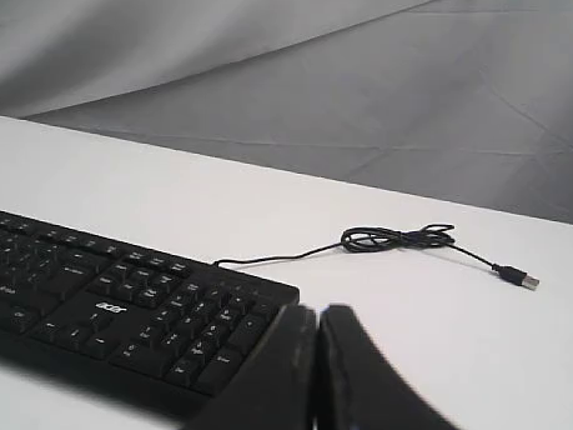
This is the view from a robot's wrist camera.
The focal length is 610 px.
I want to know how far pixel [255, 159] is from the camera. [cm]
=> ~110.7 cm.
I'd like the distance from the camera to pixel [281, 214]. [cm]
=> ~58.8 cm.
How much distance separates the camera from pixel [9, 180] in cm?
=> ~64.1 cm.
What is the true 3D distance from pixel [255, 159] to pixel [476, 359] in cm?
=> ~75.0 cm.
Estimate depth: pixel [343, 73]. [cm]
=> ~98.2 cm.
Identify whichever of pixel [557, 253] and pixel [476, 359] lies farther from the camera.
=> Pixel [557, 253].
